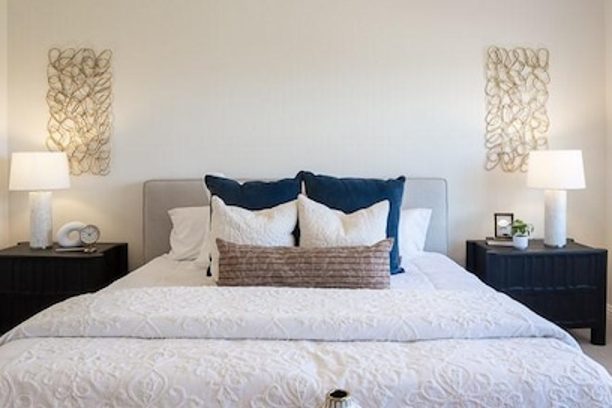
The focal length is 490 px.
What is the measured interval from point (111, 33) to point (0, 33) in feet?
2.57

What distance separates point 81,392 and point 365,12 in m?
2.99

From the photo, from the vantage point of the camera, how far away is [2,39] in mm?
3641

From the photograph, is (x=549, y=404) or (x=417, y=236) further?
(x=417, y=236)

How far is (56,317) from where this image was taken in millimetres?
1879

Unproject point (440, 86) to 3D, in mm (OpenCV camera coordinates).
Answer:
(1006, -881, 3507)

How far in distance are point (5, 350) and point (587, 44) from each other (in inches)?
156

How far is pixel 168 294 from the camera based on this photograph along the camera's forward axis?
2.06m

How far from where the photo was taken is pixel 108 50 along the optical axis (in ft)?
11.9

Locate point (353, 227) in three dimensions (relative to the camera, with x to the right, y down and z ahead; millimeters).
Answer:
(264, 122, 2655)

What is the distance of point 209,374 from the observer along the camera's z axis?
1508 mm

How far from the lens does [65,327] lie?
5.96 feet

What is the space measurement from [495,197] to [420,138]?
0.72 meters

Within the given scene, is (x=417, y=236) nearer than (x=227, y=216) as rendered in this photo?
No

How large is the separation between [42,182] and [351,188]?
2.01m

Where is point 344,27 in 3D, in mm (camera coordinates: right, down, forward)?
(288, -1310, 3503)

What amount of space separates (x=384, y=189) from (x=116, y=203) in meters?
2.03

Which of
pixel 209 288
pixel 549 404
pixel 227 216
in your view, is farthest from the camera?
pixel 227 216

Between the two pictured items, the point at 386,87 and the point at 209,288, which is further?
the point at 386,87

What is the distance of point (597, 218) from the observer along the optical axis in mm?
3586

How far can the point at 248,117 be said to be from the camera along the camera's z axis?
360 cm

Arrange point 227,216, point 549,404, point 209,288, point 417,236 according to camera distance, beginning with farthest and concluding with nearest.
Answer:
point 417,236 > point 227,216 > point 209,288 > point 549,404

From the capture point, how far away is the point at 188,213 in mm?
3323
